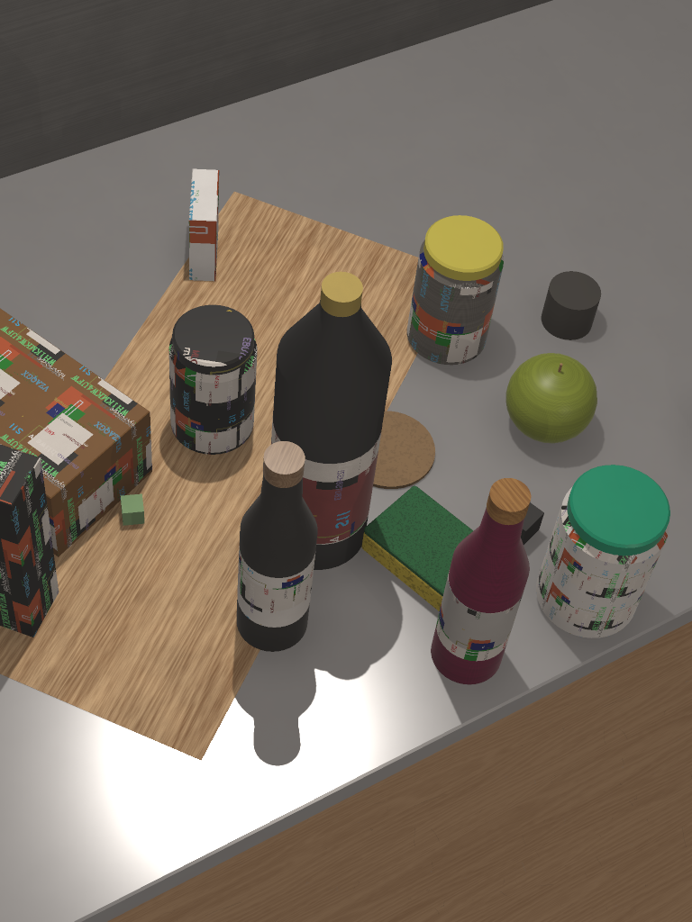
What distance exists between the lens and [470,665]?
1.272 m

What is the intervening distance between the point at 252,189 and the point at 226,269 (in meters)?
0.118

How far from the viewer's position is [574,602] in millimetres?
1293

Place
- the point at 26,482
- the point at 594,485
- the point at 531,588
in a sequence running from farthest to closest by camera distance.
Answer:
the point at 531,588 > the point at 594,485 > the point at 26,482

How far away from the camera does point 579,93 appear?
175.4 centimetres

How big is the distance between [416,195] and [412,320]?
0.210 meters

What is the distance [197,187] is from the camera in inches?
59.04

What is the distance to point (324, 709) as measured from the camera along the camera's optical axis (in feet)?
4.181

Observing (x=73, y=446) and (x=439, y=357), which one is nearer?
(x=73, y=446)

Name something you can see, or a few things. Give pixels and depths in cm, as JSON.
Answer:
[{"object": "bottle", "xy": [277, 555], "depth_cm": 118.7}]

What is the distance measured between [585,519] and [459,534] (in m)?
0.148

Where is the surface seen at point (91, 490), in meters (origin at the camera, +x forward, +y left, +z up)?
(1.321, 0.215, -0.025)

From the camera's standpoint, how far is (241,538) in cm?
120.1

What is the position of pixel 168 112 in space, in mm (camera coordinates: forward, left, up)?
(1723, 196, 383)

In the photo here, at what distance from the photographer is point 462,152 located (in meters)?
1.682

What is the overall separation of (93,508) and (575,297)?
0.507 m

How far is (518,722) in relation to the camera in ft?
7.379

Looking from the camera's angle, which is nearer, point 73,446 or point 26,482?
point 26,482
